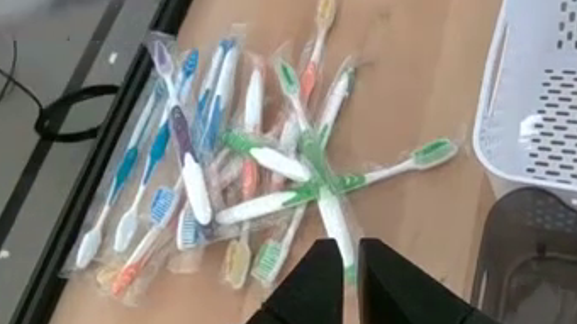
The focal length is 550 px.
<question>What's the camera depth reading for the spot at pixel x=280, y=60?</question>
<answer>Approx. 464 millimeters</answer>
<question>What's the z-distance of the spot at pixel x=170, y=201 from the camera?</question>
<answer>Approx. 399 millimeters</answer>
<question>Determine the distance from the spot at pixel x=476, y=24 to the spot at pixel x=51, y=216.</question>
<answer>Approx. 1476 millimeters</answer>
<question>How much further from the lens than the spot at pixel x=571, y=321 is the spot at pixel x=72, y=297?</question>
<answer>Approx. 126 millimeters</answer>
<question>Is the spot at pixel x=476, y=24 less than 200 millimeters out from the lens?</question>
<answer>Nope</answer>
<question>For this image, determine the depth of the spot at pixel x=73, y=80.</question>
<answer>Approx. 1848 millimeters</answer>
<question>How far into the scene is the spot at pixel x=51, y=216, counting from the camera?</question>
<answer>Approx. 1603 millimeters</answer>
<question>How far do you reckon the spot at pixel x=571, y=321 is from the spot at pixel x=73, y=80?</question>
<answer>Approx. 1814 millimeters</answer>
